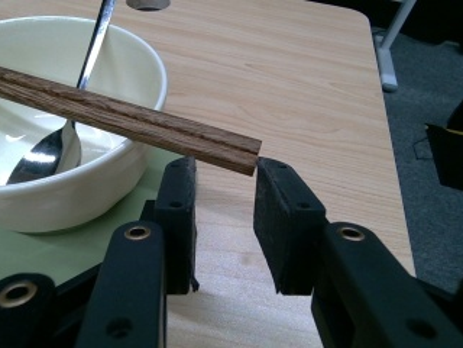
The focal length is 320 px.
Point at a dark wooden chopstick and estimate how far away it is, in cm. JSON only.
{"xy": [219, 147], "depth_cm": 9.5}
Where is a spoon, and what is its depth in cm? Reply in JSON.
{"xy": [52, 157], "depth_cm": 15.7}
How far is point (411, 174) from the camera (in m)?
1.099
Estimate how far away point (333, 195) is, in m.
0.197
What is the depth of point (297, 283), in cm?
8.1
